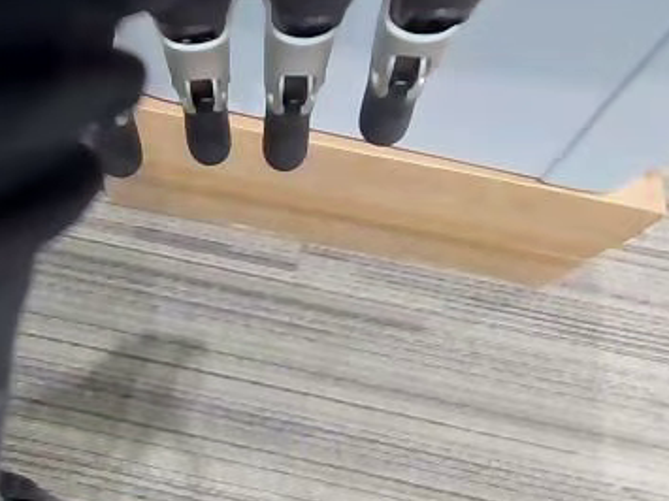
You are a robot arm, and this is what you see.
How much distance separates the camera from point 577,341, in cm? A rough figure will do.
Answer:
73 cm
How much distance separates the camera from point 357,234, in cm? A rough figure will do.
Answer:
69 cm
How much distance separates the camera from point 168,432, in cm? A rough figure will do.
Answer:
56 cm
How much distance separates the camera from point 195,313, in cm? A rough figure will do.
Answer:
62 cm
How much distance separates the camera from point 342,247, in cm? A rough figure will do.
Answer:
71 cm
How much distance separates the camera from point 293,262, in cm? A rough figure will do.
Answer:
68 cm
